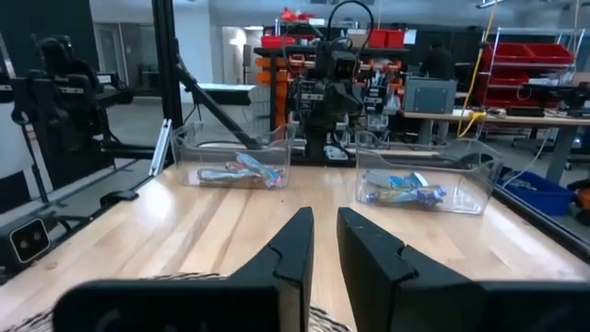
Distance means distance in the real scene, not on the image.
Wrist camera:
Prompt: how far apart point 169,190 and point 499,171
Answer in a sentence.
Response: Measured in 3D, the distance from point 169,190 to point 499,171 is 63.1cm.

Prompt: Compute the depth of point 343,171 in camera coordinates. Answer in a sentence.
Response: Point 343,171 lies at roughly 74.0cm from the camera.

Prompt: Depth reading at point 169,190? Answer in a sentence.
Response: Measured from the camera, point 169,190 is 60.2cm away.

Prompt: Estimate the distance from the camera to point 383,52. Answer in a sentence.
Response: The camera sees point 383,52 at a depth of 231.5cm.

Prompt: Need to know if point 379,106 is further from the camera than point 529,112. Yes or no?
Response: No.

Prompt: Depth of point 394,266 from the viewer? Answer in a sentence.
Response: Point 394,266 is at a depth of 6.4cm.

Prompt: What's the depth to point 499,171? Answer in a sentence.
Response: Relative to the camera, point 499,171 sits at a depth of 53.9cm.

